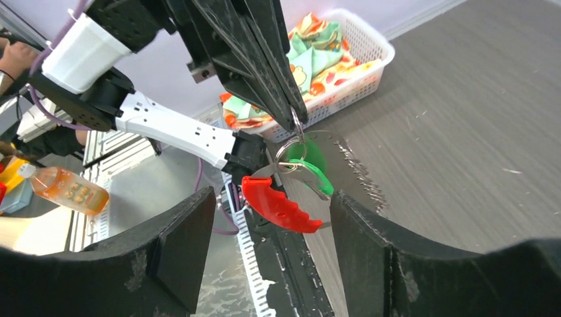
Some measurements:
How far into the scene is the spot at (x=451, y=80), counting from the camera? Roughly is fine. 607 mm.
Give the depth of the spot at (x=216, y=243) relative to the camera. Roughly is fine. 602 mm.
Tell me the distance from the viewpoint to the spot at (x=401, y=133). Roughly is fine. 584 mm.
